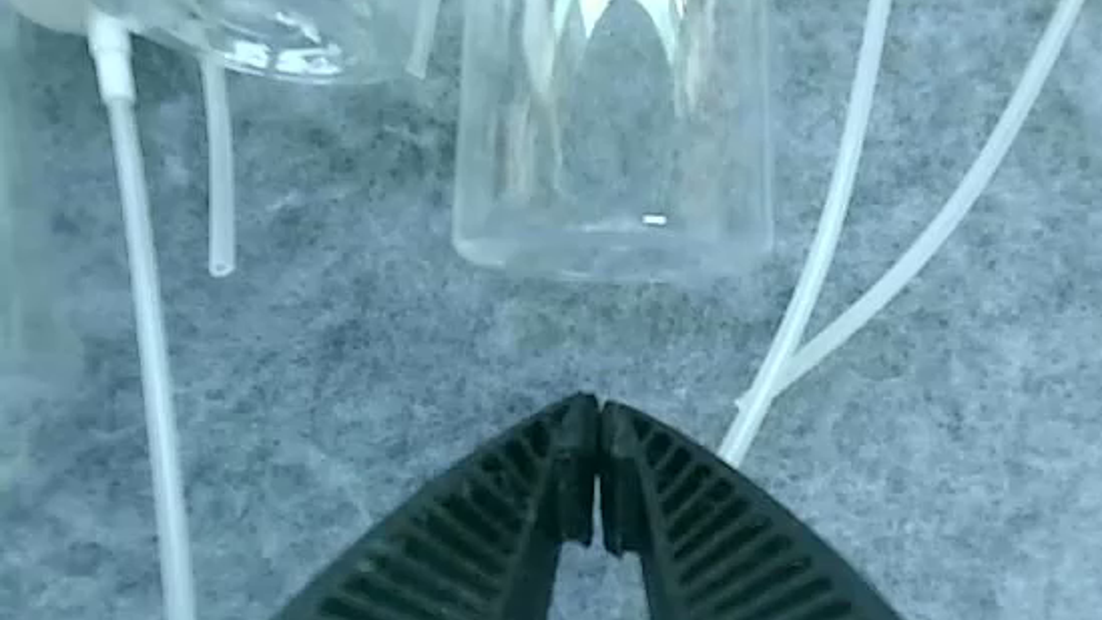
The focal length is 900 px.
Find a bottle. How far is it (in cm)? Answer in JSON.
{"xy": [617, 131], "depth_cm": 14.2}
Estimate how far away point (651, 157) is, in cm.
14.1
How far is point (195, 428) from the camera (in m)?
0.136
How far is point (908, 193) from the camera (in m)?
0.140
